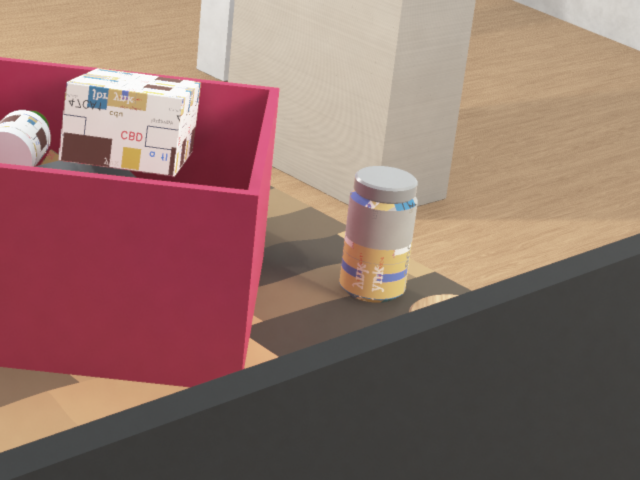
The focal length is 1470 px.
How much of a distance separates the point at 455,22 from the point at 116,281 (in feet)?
6.938

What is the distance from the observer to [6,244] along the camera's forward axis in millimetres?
1124

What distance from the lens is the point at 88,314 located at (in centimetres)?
114.6

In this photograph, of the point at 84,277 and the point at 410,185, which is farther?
the point at 410,185

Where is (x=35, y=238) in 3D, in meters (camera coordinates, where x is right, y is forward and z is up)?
(-0.216, 1.121, 0.001)

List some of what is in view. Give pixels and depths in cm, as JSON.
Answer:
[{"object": "jar", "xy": [379, 234], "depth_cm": 130.8}, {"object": "bottle", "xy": [23, 138], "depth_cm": 120.3}]

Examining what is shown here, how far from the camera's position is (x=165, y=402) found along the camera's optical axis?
2.276 ft

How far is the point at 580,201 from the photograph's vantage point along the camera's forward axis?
3.425 m

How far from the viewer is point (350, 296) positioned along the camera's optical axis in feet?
4.425

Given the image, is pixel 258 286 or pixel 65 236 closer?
pixel 65 236

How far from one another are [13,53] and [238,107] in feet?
9.136

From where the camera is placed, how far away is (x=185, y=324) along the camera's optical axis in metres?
1.147

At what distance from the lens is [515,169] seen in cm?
357.4

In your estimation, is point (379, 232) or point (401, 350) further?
point (379, 232)

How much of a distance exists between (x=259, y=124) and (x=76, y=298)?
0.286 metres

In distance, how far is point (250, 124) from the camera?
4.411 feet

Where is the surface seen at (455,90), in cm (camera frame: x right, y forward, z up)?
(29.7, 322.6, 32.7)

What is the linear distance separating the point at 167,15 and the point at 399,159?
153.3 cm
